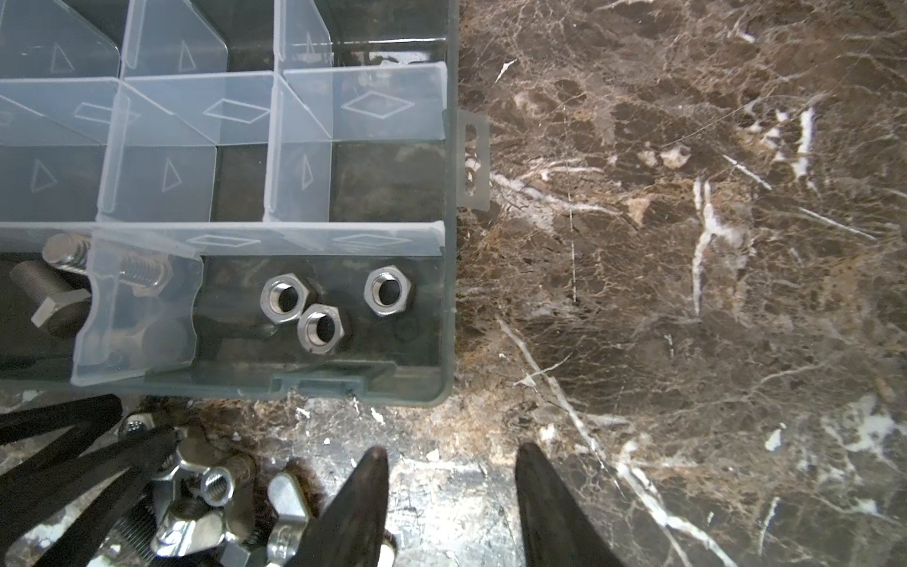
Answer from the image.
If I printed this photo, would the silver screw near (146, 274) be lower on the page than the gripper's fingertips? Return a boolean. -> False
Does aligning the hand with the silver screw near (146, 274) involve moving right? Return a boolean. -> False
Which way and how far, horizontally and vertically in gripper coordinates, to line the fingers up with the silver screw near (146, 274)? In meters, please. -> 0.144 meters to the left and 0.022 meters up
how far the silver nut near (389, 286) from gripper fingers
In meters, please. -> Approximately 0.105 meters
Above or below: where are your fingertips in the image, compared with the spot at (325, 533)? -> Above
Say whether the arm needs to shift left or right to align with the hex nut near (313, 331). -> Left
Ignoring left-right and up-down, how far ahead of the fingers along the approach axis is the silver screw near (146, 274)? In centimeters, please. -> Approximately 7.7 centimeters
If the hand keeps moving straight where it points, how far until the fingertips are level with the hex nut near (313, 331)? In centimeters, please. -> Approximately 8.2 centimeters
